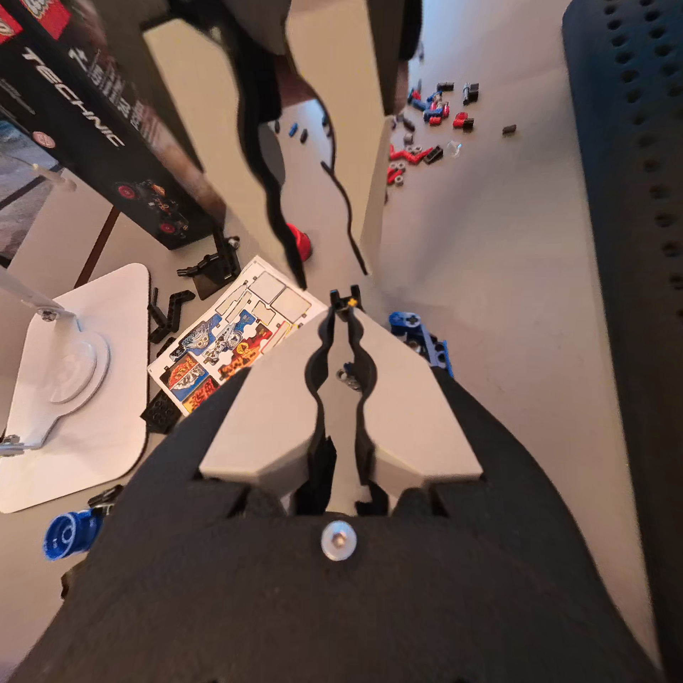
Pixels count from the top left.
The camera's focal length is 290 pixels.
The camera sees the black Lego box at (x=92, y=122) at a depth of 20 cm.
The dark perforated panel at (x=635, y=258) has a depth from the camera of 17 cm.
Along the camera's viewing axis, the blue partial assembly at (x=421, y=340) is 14 cm out.
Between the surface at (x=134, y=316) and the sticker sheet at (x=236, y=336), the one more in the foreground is the sticker sheet at (x=236, y=336).
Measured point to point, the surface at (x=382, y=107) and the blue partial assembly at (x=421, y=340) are 9 cm apart.
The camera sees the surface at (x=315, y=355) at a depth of 10 cm.
